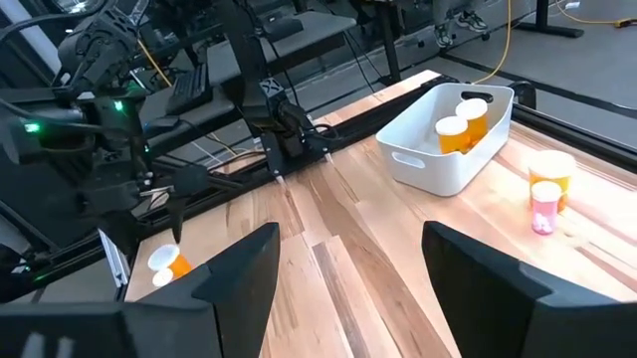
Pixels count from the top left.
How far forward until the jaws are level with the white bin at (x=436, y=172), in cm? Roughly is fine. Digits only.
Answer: 32
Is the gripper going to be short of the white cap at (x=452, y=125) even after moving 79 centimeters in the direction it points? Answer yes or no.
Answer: No
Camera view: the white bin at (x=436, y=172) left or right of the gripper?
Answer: right
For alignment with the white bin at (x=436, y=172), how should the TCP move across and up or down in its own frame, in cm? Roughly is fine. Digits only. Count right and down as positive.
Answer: [14, 9]
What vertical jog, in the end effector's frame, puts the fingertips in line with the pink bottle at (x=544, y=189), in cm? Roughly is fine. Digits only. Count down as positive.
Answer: 8
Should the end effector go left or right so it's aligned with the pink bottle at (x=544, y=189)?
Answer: right
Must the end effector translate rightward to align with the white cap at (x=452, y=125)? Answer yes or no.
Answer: Yes
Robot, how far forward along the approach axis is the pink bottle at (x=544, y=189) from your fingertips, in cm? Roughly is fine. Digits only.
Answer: 23
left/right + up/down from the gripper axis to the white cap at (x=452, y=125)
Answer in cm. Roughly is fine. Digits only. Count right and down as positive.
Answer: [18, 4]
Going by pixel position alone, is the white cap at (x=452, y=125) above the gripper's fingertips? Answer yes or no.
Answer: Yes
